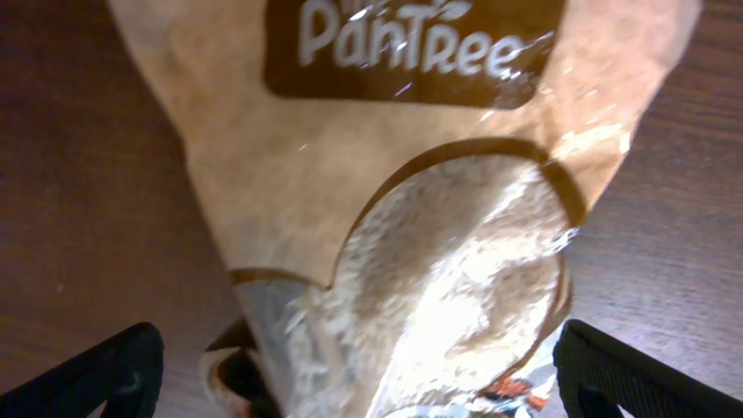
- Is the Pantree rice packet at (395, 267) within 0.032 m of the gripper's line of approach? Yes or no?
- Yes.
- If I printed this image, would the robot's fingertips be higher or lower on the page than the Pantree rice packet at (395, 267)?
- The robot's fingertips are lower in the image.
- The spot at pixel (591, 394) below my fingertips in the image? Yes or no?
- Yes.
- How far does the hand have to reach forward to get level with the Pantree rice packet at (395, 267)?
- That'd be 16 mm.
